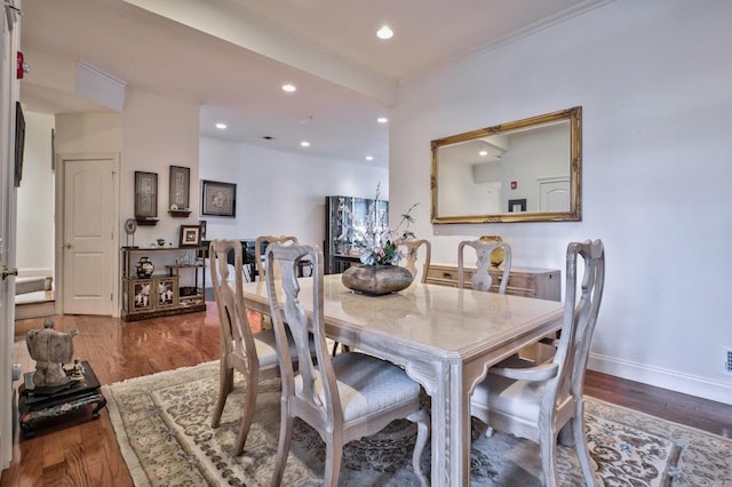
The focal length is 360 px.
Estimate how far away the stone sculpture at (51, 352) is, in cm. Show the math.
Opposite edges: (49, 317), (49, 386)
Actual size ≈ 37.2 cm
Apparent size = 386 − 317 = 69 px
Distance from the camera = focal length × actual size / apparent size = 360 × 37.2 / 69 = 194.1 cm
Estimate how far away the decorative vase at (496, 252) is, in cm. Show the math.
Opposite edges: (484, 235), (499, 266)
Actual size ≈ 30.9 cm
Apparent size = √((499 − 484)² + (266 − 235)²) = 34 px
Distance from the camera = focal length × actual size / apparent size = 360 × 30.9 / 34 = 327.2 cm
